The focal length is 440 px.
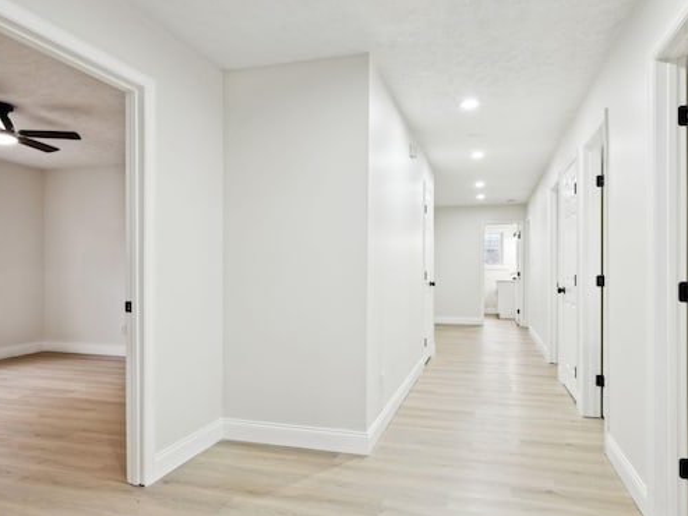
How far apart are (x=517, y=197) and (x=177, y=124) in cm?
700

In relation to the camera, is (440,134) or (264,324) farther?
(440,134)

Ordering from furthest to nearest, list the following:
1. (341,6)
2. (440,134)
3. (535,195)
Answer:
(535,195)
(440,134)
(341,6)

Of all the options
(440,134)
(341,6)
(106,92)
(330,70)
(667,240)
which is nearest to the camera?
(667,240)

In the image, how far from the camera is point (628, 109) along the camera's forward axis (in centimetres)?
230

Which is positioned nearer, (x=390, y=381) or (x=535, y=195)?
(x=390, y=381)

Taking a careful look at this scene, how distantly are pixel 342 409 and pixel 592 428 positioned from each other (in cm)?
184

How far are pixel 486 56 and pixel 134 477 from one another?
321 cm

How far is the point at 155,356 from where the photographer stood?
245 cm

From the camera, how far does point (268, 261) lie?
2961mm

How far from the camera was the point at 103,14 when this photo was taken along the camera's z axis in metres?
2.21

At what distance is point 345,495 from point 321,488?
0.15m

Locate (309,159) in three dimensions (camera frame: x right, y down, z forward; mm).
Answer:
(-218, -627, 2872)

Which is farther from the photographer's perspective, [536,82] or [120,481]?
[536,82]

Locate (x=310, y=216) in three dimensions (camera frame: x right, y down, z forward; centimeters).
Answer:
(-21, -26, 286)

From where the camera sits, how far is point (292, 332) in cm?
289

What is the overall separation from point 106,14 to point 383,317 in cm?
232

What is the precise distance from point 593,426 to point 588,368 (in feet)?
1.41

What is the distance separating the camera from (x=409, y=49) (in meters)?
2.75

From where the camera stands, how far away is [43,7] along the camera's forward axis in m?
1.92

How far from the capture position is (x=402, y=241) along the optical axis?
12.6 feet

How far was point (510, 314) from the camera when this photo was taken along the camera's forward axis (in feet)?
32.9

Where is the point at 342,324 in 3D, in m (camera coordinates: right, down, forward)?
(0.00, 0.42, 2.78)
